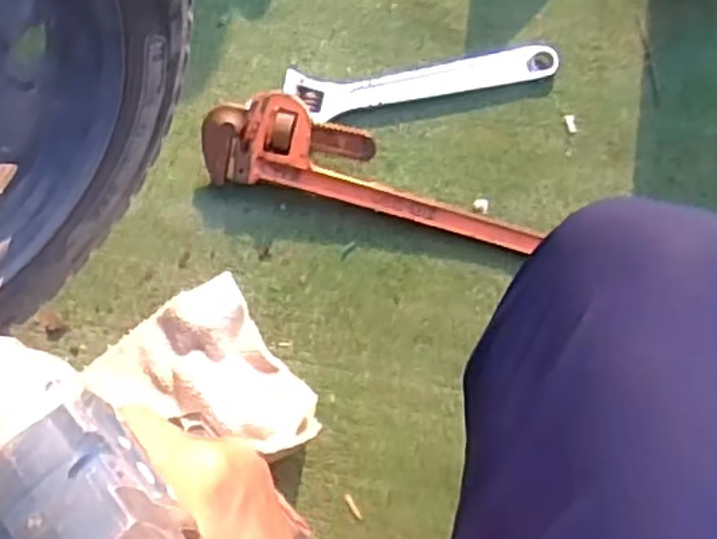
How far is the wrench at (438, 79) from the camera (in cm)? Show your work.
Edge pixels: (282, 91), (559, 65)
Real span across the line of sight ≈ 25.4 cm
Span in the image = √((559 − 282)² + (91 − 65)²) = 278 px
Focal length ≈ 790 px
Distance from the camera = focal length × real span / span in the image = 790 × 25.4 / 278 = 72.2 cm
